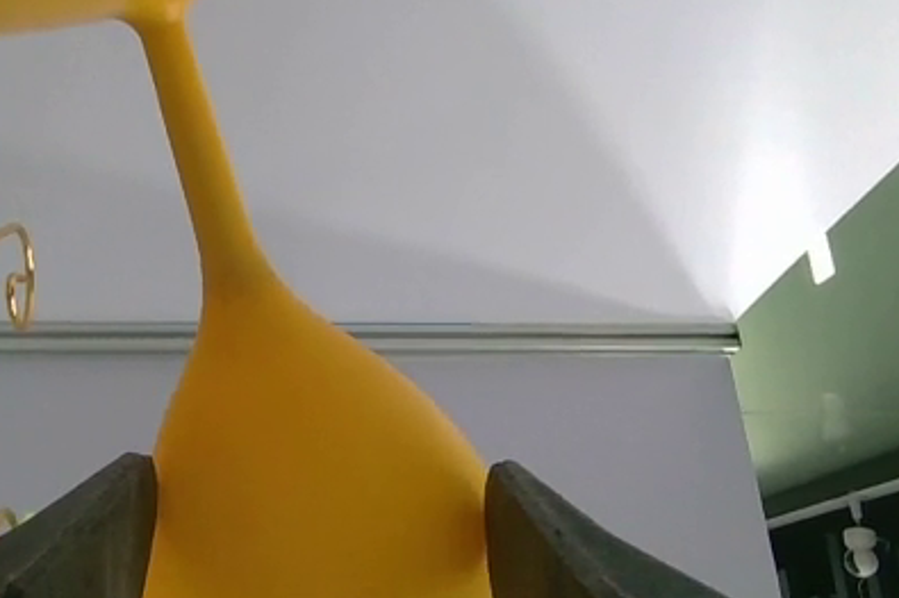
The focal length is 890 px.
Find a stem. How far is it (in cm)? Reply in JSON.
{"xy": [231, 262], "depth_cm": 14.7}
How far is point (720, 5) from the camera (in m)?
0.543
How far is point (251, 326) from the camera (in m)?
0.144
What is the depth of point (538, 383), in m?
1.004
